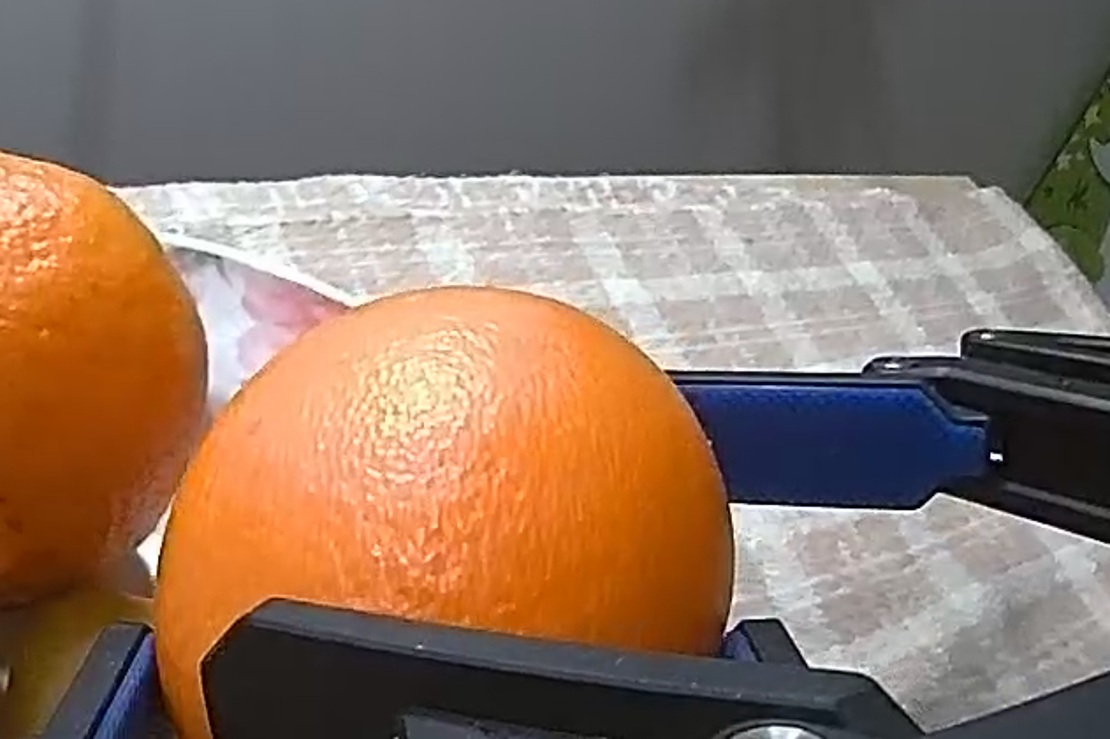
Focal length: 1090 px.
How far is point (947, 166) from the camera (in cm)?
69.7
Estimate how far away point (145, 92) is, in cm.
44.4
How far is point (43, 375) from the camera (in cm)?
13.3
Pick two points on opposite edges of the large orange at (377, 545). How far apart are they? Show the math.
True size ~ 6.2 cm
Opposite edges: (156, 638), (692, 413)
Apparent size = sqrt((692 - 156)**2 + (638 - 413)**2) = 581 px
